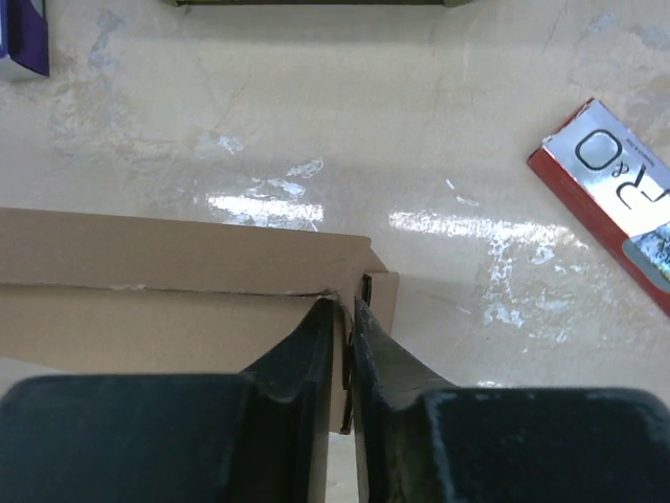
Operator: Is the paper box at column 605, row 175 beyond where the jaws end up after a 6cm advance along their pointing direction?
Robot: yes
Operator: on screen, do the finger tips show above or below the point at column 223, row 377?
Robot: above
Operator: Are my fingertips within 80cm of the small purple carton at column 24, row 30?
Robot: yes
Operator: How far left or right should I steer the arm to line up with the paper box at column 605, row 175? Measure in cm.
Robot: right by 17.2cm
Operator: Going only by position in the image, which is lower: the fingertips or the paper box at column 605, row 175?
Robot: the fingertips
